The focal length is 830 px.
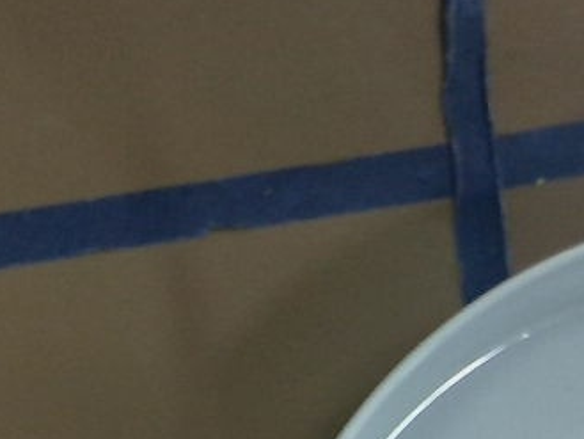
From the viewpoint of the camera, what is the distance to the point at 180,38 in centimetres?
15.0

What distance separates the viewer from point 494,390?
0.156 m

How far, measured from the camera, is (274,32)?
0.154m

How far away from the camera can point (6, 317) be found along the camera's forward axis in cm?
14.3

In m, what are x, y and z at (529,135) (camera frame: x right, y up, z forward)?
(0.045, 0.015, 0.166)

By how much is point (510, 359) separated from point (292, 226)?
47mm

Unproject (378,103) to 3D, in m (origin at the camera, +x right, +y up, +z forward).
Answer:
(0.016, 0.021, 0.159)

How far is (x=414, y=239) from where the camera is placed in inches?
6.32

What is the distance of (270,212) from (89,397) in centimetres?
4.8

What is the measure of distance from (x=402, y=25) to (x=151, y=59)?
47 mm

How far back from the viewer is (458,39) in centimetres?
16.3

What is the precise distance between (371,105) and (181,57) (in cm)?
3.6

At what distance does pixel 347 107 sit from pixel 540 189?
0.134ft

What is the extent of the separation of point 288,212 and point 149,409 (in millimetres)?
45

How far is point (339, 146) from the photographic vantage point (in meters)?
0.157

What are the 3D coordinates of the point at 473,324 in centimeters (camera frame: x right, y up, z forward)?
(3.3, -1.9, 15.4)

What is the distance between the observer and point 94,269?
0.146 meters

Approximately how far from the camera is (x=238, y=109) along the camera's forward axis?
15.3 centimetres
